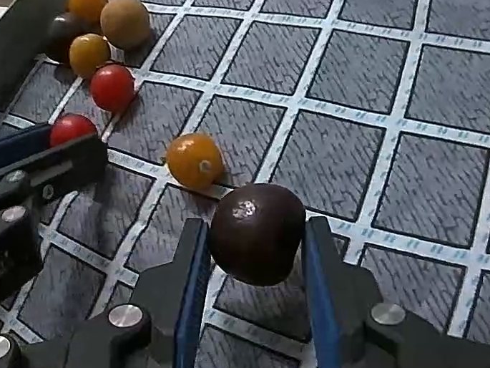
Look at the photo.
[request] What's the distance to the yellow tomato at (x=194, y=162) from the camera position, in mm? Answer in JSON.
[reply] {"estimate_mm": 153}
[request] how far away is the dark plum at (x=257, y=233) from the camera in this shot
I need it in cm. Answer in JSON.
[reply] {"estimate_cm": 11.2}
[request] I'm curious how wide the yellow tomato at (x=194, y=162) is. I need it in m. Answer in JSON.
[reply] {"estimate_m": 0.019}
